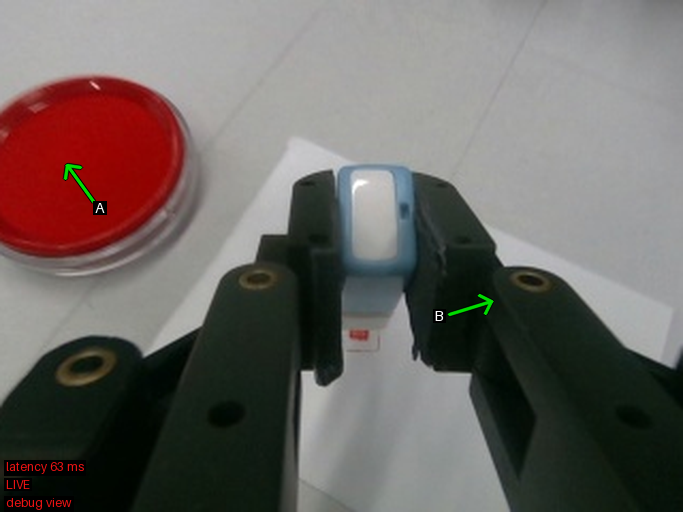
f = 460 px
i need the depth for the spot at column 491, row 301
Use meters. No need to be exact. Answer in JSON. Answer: {"estimate_m": 0.08}
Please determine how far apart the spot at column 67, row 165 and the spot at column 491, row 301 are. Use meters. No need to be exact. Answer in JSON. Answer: {"estimate_m": 0.16}
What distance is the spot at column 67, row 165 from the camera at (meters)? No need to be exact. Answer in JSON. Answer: {"estimate_m": 0.16}
